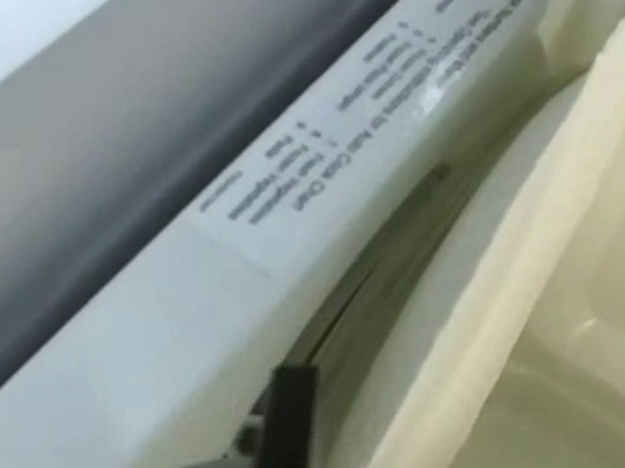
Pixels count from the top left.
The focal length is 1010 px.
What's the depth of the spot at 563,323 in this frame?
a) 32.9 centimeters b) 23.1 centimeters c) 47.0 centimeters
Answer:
c)
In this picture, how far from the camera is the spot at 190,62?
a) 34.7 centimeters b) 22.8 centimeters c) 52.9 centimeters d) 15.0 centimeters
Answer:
b)
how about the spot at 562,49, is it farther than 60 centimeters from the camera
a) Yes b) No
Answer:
b)
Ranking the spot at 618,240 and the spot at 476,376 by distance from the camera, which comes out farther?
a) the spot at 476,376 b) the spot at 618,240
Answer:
b)
